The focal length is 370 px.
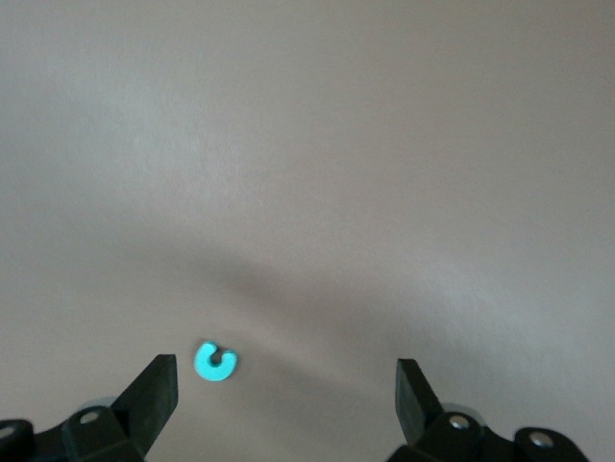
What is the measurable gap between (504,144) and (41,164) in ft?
0.962

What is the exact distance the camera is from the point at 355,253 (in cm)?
23.9

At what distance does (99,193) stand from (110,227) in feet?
0.071

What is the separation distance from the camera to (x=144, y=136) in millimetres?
229

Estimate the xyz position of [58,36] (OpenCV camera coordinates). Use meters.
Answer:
(-0.153, -0.121, 0.224)

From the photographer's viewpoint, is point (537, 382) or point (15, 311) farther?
point (537, 382)

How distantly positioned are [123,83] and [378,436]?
275 millimetres

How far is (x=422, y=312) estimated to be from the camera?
242mm

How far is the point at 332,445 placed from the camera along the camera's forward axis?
0.239 m

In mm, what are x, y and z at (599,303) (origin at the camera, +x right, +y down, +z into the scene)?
(196, 47, 251)

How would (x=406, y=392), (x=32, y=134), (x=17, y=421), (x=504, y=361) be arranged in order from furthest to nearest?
(x=504, y=361) → (x=32, y=134) → (x=406, y=392) → (x=17, y=421)

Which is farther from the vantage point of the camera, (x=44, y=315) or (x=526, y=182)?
(x=526, y=182)

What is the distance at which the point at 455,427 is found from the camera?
0.102 metres

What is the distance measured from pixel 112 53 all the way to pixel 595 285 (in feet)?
1.140

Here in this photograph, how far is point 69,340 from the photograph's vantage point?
8.93 inches

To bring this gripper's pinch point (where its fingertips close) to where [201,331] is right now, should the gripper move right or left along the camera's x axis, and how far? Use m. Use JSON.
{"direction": "left", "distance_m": 0.058}

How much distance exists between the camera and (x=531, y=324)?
9.75 inches

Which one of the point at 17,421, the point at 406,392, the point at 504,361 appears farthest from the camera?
the point at 504,361

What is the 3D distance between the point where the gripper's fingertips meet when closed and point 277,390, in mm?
81

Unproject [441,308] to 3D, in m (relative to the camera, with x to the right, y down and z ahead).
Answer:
(0.086, 0.048, 0.243)

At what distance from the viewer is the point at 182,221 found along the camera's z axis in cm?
23.1

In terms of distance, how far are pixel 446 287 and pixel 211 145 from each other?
0.175m

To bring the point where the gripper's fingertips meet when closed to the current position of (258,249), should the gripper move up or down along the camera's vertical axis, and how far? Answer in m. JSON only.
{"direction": "up", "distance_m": 0.053}

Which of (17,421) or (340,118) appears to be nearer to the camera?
(17,421)

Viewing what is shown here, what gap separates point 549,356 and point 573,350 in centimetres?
1.7

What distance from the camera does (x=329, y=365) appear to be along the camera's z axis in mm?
238

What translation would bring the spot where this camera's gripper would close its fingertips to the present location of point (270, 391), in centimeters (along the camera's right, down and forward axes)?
(-1.5, 3.7, 7.2)
